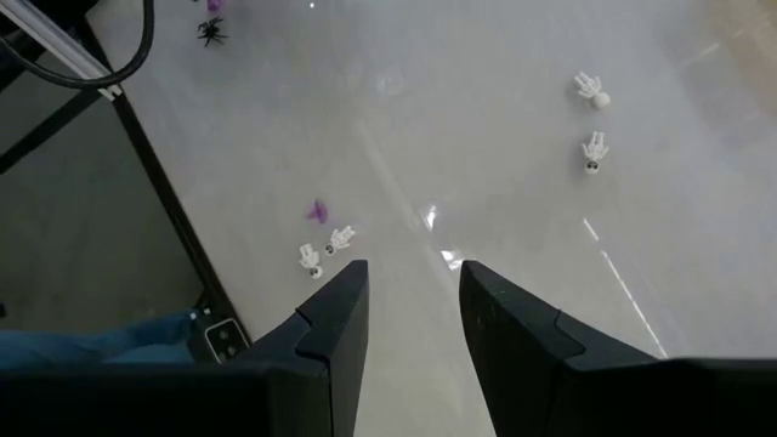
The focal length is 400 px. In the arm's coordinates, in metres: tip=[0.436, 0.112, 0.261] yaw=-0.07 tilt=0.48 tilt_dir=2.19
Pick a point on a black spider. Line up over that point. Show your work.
Black spider: at (209, 28)
Where the gripper would land: (488, 238)
Gap right in the image ≈ -0.284 m
Gap up in the image ≈ 0.220 m
Image right, in the arm's axes = (cos(yaw), sin(yaw)) = (cos(-0.07), sin(-0.07)) = (0.998, -0.070)
Image up, in the arm's axes = (-sin(yaw), cos(yaw)) = (0.070, 0.998)
Move = gap right × image right + gap up × image up = -0.284 × (0.998, -0.070) + 0.220 × (0.070, 0.998) = (-0.268, 0.239) m
Target = tip + move = (0.436, 0.112) + (-0.268, 0.239) = (0.168, 0.351) m
Length of the move = √((-0.268)² + 0.239²) = 0.359 m
Lined up to begin with (within 0.02 m)? 0.359 ≥ 0.02, so no
